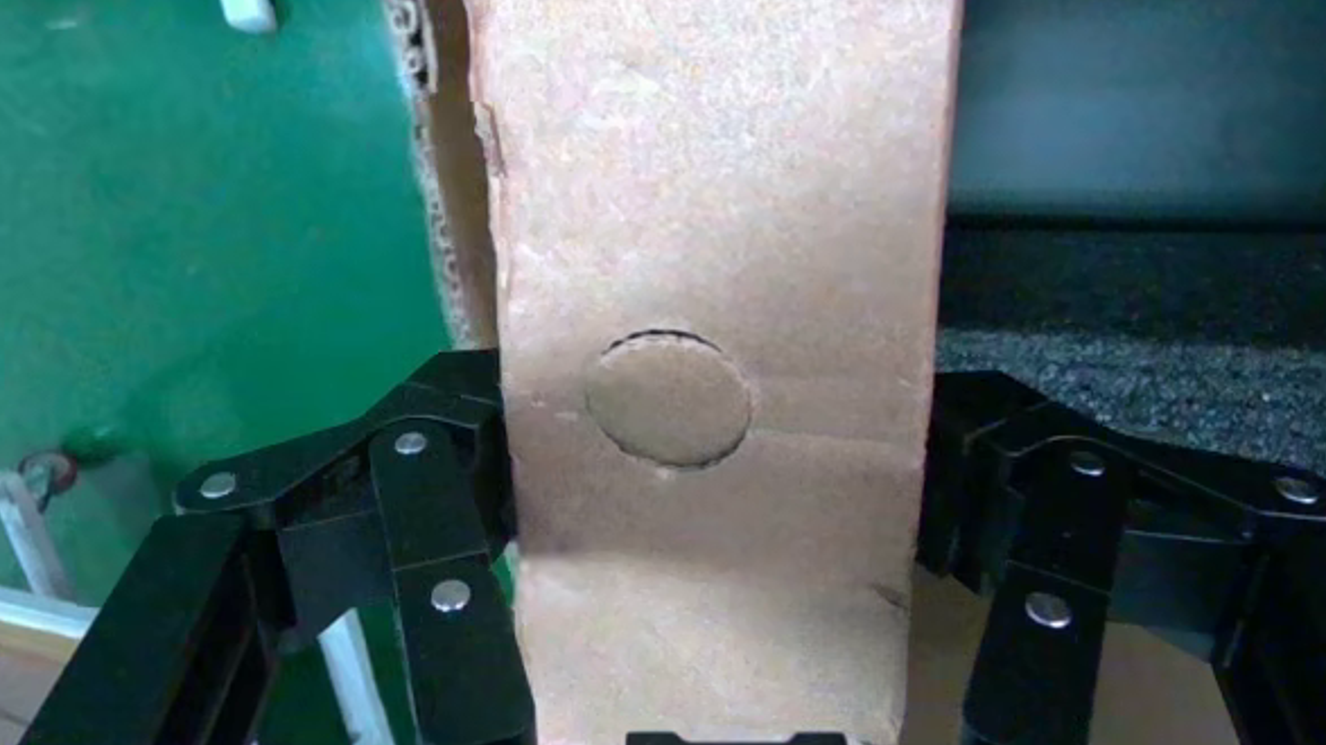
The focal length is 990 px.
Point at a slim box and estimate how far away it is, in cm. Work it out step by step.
Position in the image: (708, 80)
Edges: (495, 247), (940, 247)
Size in pixels = 940 - 495 = 445 px
Real size ~ 5.4 cm
Depth = focal length * real size / size in pixels = 990 * 5.4 / 445 = 12.0 cm
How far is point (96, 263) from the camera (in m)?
1.324
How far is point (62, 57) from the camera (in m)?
1.162
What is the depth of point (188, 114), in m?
1.138
